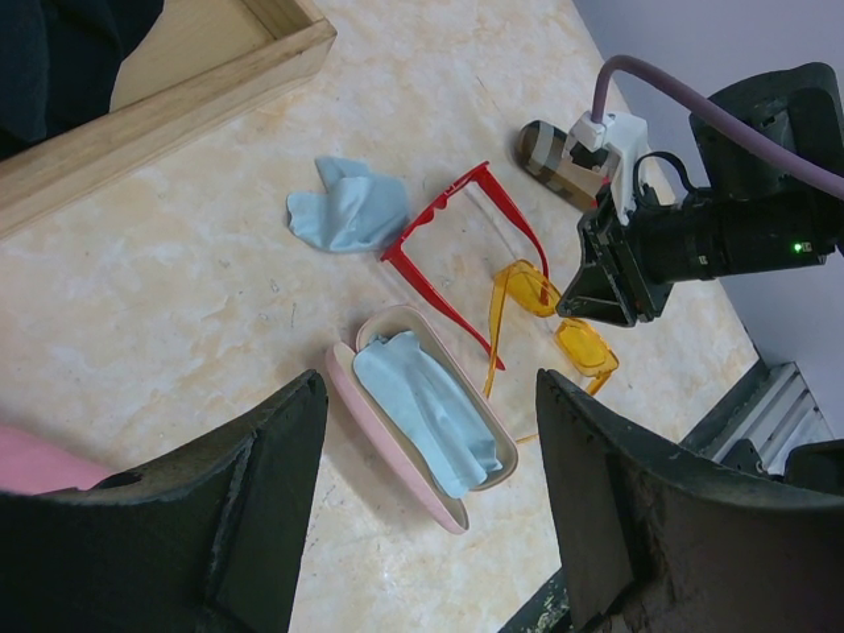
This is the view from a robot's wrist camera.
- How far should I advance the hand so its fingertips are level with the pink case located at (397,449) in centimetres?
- Around 7 centimetres
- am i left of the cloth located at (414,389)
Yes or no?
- No
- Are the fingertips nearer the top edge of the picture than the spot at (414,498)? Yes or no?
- Yes
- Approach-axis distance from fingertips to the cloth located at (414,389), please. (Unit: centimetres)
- Around 13 centimetres
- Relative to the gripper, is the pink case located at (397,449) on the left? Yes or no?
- Yes
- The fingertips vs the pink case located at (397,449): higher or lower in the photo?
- Higher
